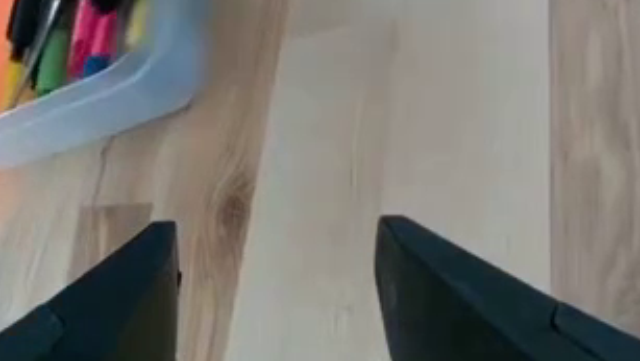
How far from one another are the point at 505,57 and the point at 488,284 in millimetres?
120

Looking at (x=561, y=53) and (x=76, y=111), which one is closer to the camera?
(x=561, y=53)

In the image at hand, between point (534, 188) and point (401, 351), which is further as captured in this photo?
point (534, 188)

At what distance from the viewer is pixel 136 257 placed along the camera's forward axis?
8.7 centimetres

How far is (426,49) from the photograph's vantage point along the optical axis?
8.07 inches

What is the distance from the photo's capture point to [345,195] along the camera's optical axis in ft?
0.65

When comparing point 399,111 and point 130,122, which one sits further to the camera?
point 130,122

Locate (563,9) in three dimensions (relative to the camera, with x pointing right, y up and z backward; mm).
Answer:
(64, 46, -188)

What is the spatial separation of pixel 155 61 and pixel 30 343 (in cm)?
17.6

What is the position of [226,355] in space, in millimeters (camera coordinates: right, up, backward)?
(-28, -51, -198)

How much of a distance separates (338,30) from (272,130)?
40mm

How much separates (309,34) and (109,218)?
100mm

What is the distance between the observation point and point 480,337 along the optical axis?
76 millimetres

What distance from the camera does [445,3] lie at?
208mm

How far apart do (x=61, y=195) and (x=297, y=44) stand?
11.7cm

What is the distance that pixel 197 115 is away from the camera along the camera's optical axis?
24.4 centimetres

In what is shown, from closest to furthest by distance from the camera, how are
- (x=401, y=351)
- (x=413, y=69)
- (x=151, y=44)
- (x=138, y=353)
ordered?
1. (x=138, y=353)
2. (x=401, y=351)
3. (x=413, y=69)
4. (x=151, y=44)

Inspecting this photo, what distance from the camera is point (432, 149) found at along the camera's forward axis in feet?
0.63

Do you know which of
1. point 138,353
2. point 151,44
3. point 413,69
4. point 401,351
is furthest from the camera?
point 151,44

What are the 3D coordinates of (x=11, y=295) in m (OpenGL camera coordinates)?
(-0.123, -0.046, -0.258)

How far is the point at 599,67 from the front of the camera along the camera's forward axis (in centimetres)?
17.7

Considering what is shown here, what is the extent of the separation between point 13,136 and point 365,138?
143 mm

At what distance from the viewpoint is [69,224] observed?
0.26m
